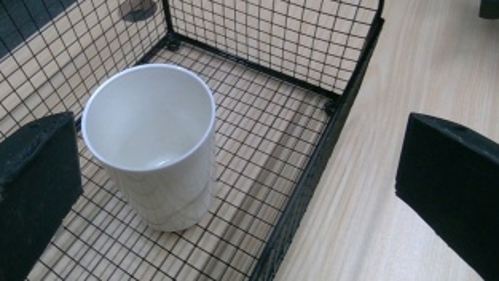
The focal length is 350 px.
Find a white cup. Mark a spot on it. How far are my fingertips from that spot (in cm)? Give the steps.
Where the fingertips would meet: at (236, 125), depth ≈ 11.4 cm
White cup: at (147, 122), depth ≈ 24.6 cm
Forward = object depth - fingertip depth = 24.6 - 11.4 = 13.2 cm
Right of the fingertips ≈ -5.2 cm
Down from the fingertips ≈ 0.6 cm
Total distance = √(forward² + right² + down²) = √(13.2² + (-5.2)² + 0.6²) = 14.2 cm
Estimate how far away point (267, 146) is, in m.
0.297
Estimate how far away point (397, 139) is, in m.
0.296
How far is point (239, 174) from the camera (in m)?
0.281
